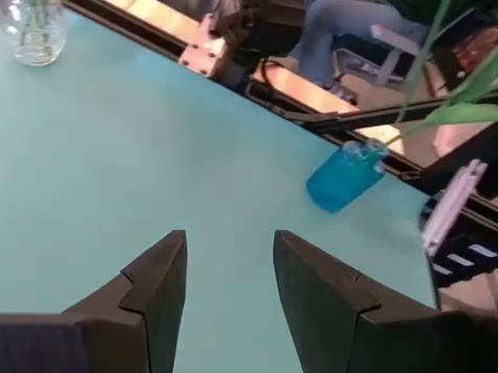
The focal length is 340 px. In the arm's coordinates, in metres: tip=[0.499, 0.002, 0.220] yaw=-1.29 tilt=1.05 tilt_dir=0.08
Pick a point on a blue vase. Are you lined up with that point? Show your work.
Blue vase: at (350, 171)
Spot straight below the gripper: (124, 371)
Error right in the image ≈ 0.239 m
Error up in the image ≈ 0.230 m
Image right, in the arm's axes = (cos(yaw), sin(yaw)) = (cos(-1.29), sin(-1.29)) = (0.277, -0.961)
Image up, in the arm's axes = (-sin(yaw), cos(yaw)) = (0.961, 0.277)
Move = error right * image right + error up * image up = 0.239 * (0.277, -0.961) + 0.230 * (0.961, 0.277) = (0.287, -0.166) m
Goal = tip + move = (0.499, 0.002) + (0.287, -0.166) = (0.786, -0.164) m
Distance to move = sqrt(0.287^2 + (-0.166)^2) = 0.332 m
Lined up (within 0.02 m)? 0.332 >= 0.02, so no
